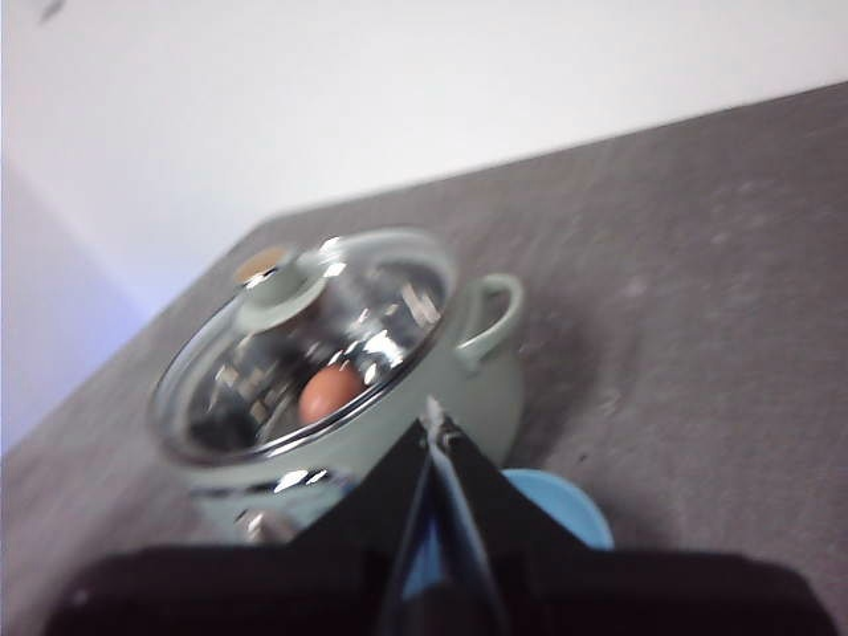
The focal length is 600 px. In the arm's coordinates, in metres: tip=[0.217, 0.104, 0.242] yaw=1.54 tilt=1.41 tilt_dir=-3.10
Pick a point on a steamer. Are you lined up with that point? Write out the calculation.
Steamer: at (398, 396)
Where the gripper would land if it went straight down: below the image
Offset right in the image ≈ -0.062 m
Offset up in the image ≈ 0.159 m
Image right, in the arm's axes = (cos(yaw), sin(yaw)) = (cos(1.54), sin(1.54)) = (0.031, 1.000)
Image up, in the arm's axes = (-sin(yaw), cos(yaw)) = (-1.000, 0.031)
Move = offset right × image right + offset up × image up = -0.062 × (0.031, 1.000) + 0.159 × (-1.000, 0.031) = (-0.161, -0.057) m
Goal = tip + move = (0.217, 0.104) + (-0.161, -0.057) = (0.056, 0.047) m
Distance to move = √((-0.161)² + (-0.057)²) = 0.171 m
Lined up (within 0.02 m)? 0.171 ≥ 0.02, so no
